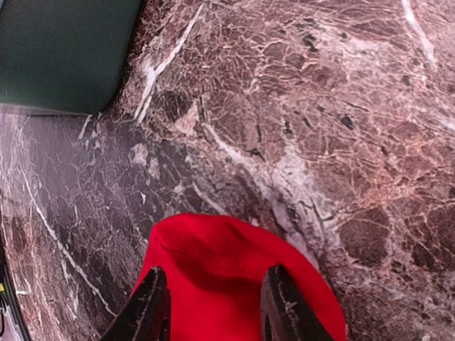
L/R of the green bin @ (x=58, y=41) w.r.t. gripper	left
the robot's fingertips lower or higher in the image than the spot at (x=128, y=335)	higher
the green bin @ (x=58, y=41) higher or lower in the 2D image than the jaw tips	higher
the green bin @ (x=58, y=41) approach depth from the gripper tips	84 millimeters
